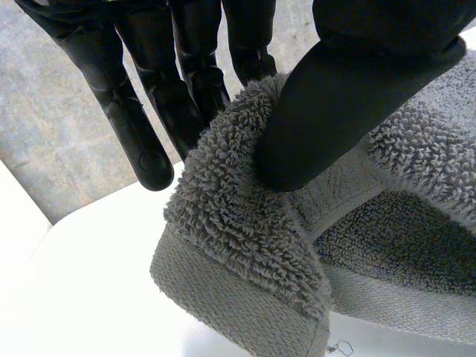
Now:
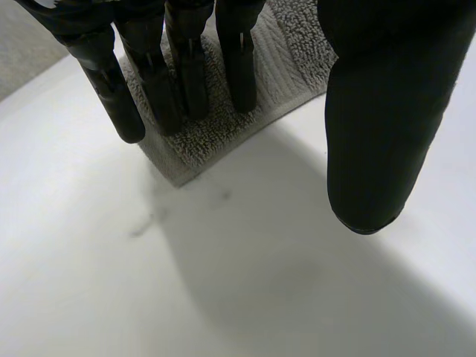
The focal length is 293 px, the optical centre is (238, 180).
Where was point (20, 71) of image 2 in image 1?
[113, 182]
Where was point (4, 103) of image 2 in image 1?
[92, 207]
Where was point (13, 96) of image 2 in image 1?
[101, 202]
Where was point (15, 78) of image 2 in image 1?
[107, 187]
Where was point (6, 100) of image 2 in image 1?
[94, 204]
